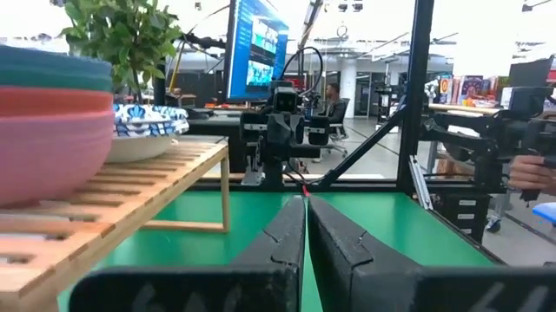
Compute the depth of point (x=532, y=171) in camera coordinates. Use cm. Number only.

56.7

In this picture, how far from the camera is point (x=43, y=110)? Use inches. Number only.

7.5

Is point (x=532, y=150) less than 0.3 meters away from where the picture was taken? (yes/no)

No

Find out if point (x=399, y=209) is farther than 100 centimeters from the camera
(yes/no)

No

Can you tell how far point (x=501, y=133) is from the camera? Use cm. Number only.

71.5

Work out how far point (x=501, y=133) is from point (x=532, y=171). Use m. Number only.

0.181

